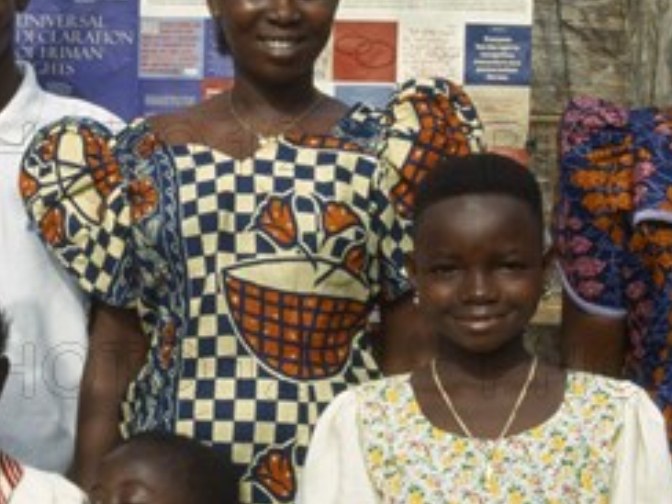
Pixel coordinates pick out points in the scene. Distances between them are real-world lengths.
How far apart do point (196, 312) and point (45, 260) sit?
0.52m

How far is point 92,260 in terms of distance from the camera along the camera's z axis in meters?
2.69

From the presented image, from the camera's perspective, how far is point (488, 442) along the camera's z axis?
243 cm

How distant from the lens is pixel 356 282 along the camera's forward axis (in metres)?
2.63

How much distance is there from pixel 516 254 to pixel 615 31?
159 centimetres

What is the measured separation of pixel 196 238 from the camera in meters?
2.60

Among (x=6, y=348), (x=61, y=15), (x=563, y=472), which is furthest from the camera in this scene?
(x=61, y=15)

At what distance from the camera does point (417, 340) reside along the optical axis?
2.72m

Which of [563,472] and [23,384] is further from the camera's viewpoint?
[23,384]

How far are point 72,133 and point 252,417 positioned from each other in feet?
1.89

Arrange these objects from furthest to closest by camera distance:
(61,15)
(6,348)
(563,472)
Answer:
(61,15) → (6,348) → (563,472)

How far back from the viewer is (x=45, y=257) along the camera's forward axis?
3005 mm

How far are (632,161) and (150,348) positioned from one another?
842mm

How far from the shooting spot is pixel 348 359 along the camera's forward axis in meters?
2.65

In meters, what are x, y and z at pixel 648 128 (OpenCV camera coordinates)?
(0.50, -0.20, 2.72)

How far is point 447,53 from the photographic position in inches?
149

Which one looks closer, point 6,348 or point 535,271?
point 535,271

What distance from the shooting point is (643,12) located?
12.3ft

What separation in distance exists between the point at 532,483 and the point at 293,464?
38 cm

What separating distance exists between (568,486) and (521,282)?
0.30 meters

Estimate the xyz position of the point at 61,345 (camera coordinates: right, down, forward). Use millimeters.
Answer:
(-502, 172, 3012)

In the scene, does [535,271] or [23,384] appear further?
[23,384]

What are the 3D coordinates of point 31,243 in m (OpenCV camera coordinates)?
(-0.56, -0.01, 3.00)
